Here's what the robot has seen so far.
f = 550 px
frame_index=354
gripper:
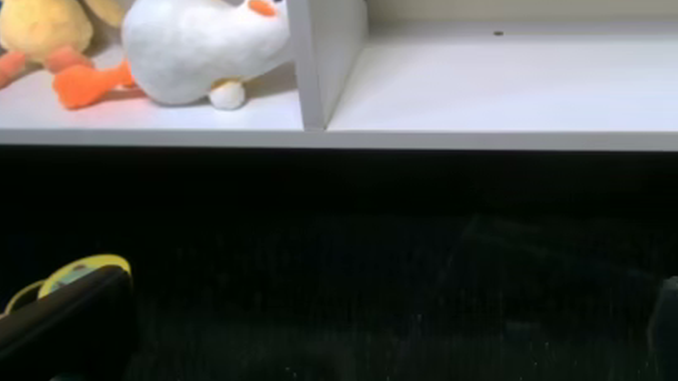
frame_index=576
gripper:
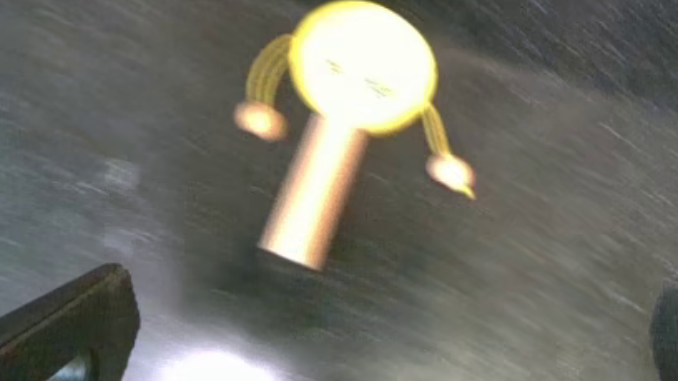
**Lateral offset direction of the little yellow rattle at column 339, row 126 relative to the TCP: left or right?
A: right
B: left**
B

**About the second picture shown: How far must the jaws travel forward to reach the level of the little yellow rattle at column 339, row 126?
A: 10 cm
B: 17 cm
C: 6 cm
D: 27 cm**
A

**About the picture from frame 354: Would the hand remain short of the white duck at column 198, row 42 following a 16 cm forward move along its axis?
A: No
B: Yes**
B

